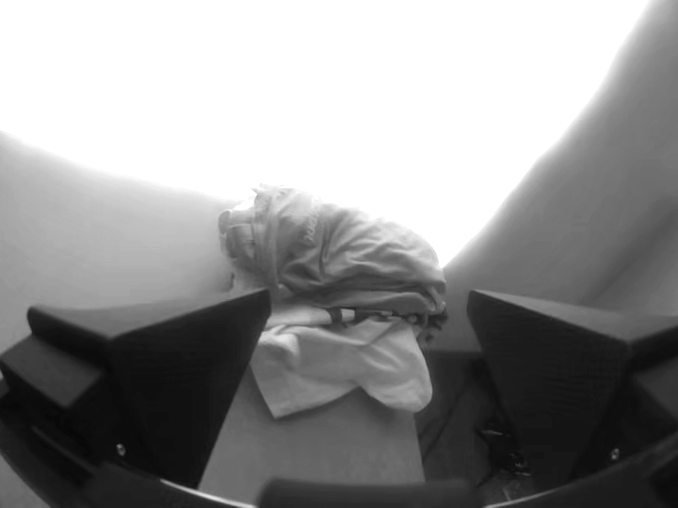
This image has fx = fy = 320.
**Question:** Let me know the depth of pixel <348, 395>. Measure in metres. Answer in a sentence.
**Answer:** It's about 0.417 meters away.

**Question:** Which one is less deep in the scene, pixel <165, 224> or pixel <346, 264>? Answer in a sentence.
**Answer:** The nearer one is pixel <346, 264>.

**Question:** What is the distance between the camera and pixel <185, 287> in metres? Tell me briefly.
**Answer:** 0.428 meters.

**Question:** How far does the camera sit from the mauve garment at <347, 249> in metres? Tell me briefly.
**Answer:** Looks like 0.426 meters.

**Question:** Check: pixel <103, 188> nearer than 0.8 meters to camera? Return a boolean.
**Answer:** true

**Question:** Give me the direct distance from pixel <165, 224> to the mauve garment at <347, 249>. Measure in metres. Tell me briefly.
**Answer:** Estimated: 0.304 meters.

